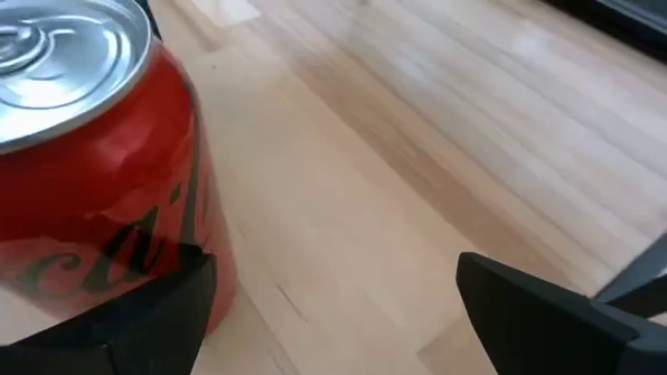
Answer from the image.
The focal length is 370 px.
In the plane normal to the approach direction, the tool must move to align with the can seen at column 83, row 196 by five centimetres to the left and three centimetres up.
